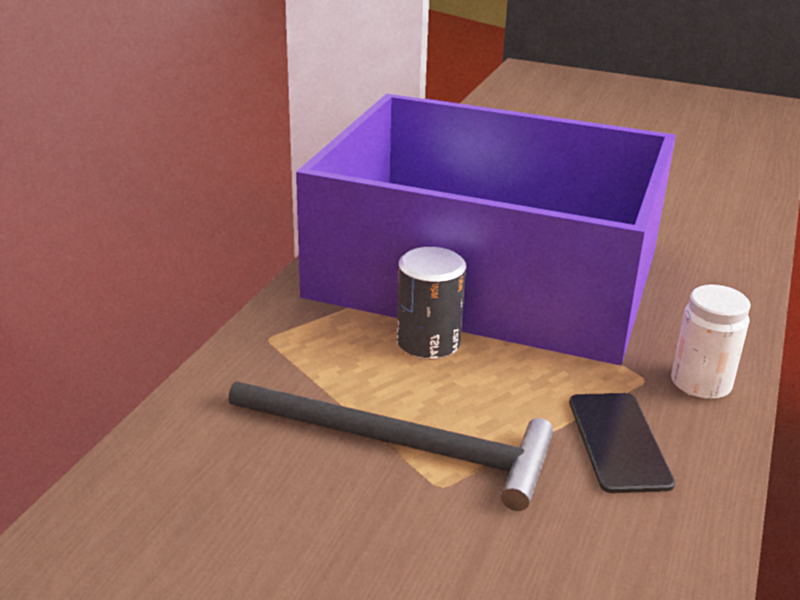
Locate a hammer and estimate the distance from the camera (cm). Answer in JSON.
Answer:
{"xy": [414, 436], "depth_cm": 94.4}

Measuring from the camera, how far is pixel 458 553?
841 mm

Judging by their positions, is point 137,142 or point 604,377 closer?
point 604,377

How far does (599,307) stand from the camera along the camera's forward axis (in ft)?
3.502

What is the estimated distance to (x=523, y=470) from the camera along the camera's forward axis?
0.896 m

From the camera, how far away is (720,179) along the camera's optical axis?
1.556 meters

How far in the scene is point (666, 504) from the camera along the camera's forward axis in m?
0.900

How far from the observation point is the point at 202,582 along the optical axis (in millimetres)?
805

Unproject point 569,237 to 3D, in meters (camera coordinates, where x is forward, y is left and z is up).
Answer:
(1.039, -0.183, 0.067)

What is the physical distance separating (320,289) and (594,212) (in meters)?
0.406

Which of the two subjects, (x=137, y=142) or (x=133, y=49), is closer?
(x=137, y=142)

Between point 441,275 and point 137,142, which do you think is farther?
point 137,142

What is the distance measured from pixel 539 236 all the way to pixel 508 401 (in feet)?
0.598

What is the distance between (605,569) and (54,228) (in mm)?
2520

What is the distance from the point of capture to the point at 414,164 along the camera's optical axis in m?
1.387

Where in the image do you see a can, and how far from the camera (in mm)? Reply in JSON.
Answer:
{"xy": [430, 302], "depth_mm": 1051}

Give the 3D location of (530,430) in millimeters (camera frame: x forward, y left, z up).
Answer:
(950, -129, -129)

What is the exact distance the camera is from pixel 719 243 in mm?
1362

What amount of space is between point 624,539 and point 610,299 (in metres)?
0.293
